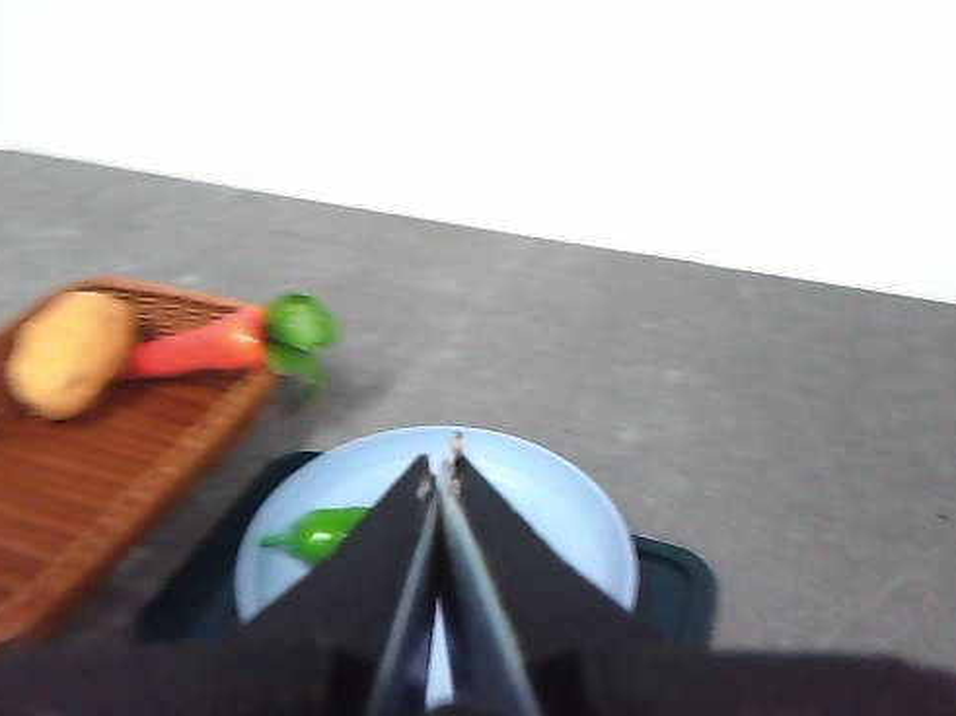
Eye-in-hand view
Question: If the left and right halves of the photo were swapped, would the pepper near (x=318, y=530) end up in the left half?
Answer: no

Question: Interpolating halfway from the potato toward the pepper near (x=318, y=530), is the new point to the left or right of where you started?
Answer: right

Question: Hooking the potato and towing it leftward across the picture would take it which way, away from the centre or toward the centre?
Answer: away from the centre

